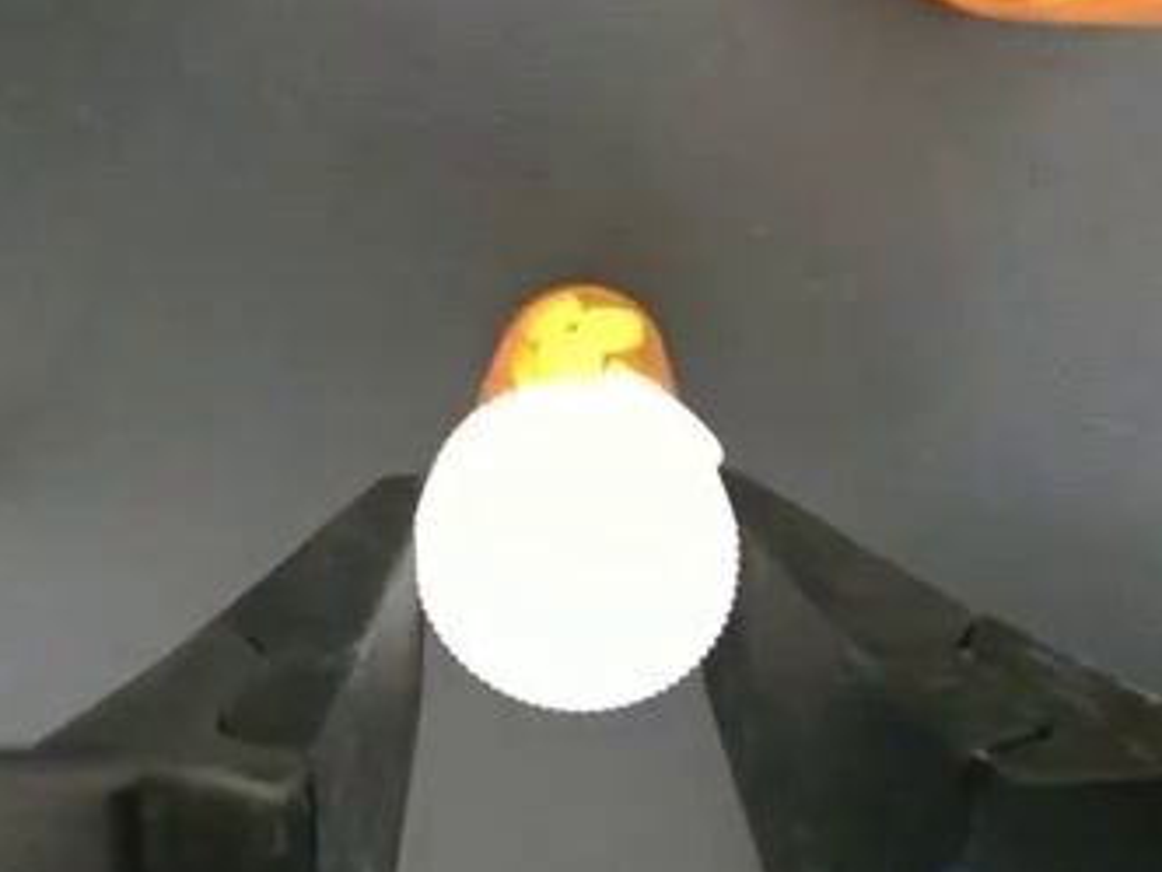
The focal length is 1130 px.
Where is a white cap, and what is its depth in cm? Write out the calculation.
Position in the image: (572, 520)
Endpoints: (577, 379), (577, 709)
Span in the image = 709 - 379 = 330 px
True span ≈ 2.7 cm
Depth = focal length × true span / span in the image = 1130 × 2.7 / 330 = 9.2 cm
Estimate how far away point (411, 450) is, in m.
0.153
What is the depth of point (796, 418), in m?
0.147
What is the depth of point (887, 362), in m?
0.144
